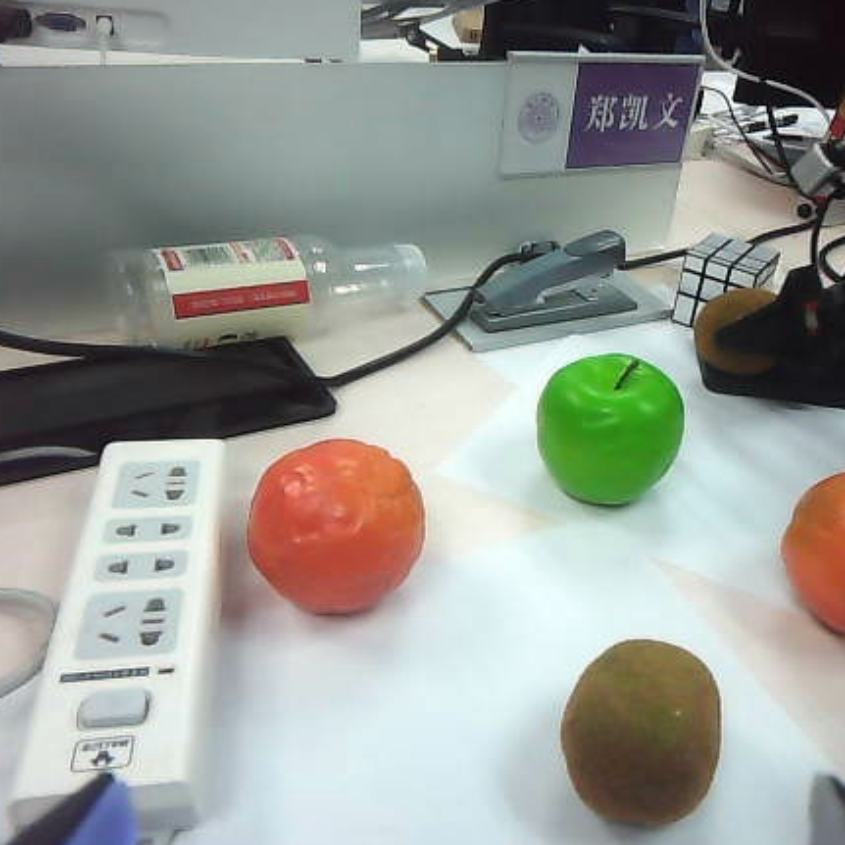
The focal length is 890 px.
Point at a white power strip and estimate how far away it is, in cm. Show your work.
Position in the image: (124, 689)
Edges: (57, 620), (209, 658)
Span in pixels = √((209 − 57)² + (658 − 620)²) = 157 px
Actual span ≈ 5.9 cm
Distance = focal length × actual span / span in pixels = 890 × 5.9 / 157 = 33.4 cm
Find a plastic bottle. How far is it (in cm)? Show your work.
Position in the image: (293, 287)
Edges: (116, 303), (426, 274)
Span in pixels = √((426 − 116)² + (303 − 274)²) = 311 px
Actual span ≈ 20.0 cm
Distance = focal length × actual span / span in pixels = 890 × 20.0 / 311 = 57.2 cm
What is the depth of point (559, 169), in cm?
69.7
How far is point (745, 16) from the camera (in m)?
1.004
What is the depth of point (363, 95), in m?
0.588
